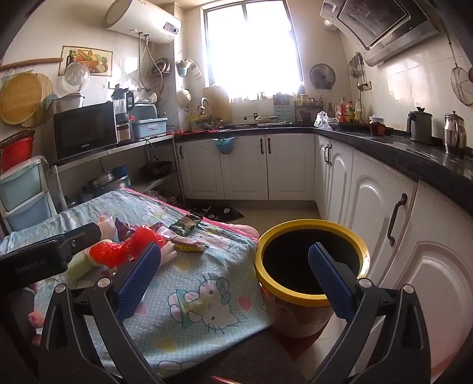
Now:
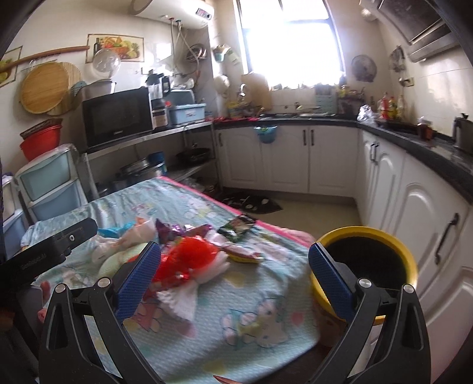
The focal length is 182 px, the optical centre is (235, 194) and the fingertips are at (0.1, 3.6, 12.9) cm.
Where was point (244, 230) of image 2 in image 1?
[192, 226]
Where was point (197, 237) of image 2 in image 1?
[147, 231]
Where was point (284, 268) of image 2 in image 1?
[225, 254]
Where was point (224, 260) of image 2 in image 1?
[171, 249]
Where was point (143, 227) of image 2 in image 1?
[105, 225]
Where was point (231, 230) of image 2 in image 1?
[180, 227]
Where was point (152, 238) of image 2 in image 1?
[113, 236]
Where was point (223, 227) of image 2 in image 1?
[174, 224]
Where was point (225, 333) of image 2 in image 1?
[171, 310]
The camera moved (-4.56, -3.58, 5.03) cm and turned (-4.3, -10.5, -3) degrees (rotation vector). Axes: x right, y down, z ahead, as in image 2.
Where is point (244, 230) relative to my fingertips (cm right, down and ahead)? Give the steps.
Same point in image 1: (192, 226)
Lens distortion: small
With the camera's turn undone = (192, 226) rotated by (4.3, 10.5, 3) degrees = (225, 210)
Disparity in y = 210 - 230 = -20 px
Pixels from centre = 210 - 194 = 16 px
Depth = (focal length * move down - pixels from centre * move ahead) / disparity = (182 * (-3.58) - 16 * 5.03) / (-20) = (-651.56 - 80.48) / (-20) = -732.04 / (-20) = 36.6 cm
Right of the camera ~ 2.0 cm
Down from the camera ~ 7.5 cm
Offset = (right, down, depth) - fingertips = (2.0, 7.5, 36.6) - (0.1, 3.6, 12.9) = (1.9, 3.9, 23.7) cm
Between the fingers? no
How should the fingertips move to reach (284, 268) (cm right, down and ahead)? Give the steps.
Same point in image 1: (225, 254)
Lens distortion: too large to triangulate
Depth by eye ~ 27.4 cm
Right of the camera ~ 8.1 cm
Down from the camera ~ 12.4 cm
Offset = (right, down, depth) - fingertips = (8.1, 12.4, 27.4) - (0.1, 3.6, 12.9) = (8.0, 8.8, 14.5) cm
Between the fingers? no
